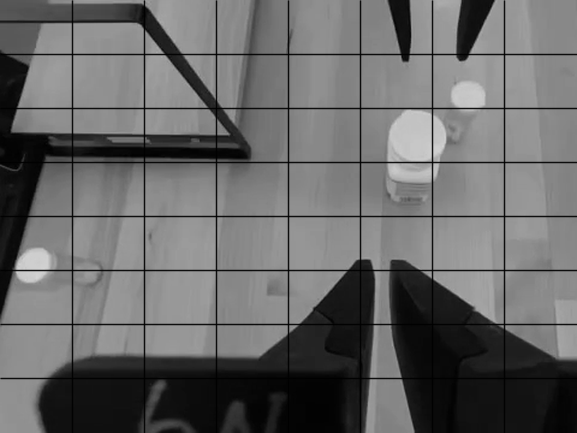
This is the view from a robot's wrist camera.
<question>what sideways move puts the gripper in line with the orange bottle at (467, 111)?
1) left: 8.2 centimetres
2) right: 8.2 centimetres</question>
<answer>2</answer>
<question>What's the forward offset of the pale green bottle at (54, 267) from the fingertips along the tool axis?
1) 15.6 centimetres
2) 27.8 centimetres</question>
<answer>1</answer>
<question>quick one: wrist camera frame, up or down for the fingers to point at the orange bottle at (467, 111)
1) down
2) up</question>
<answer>2</answer>
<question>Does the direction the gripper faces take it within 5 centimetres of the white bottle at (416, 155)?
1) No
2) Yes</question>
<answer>2</answer>
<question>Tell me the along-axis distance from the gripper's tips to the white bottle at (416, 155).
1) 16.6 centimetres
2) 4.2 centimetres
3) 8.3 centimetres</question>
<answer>1</answer>
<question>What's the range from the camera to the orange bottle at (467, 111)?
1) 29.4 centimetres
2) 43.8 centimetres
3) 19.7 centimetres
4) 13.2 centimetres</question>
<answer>1</answer>
